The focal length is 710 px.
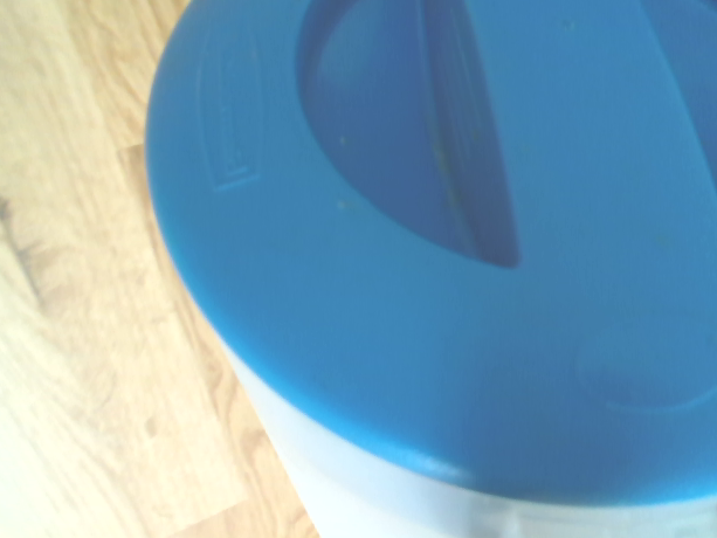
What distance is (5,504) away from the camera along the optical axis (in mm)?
431

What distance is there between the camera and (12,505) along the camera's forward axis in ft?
1.419

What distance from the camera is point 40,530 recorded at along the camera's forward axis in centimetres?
44.8

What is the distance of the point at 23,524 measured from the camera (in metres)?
0.441

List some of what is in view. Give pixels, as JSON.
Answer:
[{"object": "blue lid", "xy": [446, 222]}]
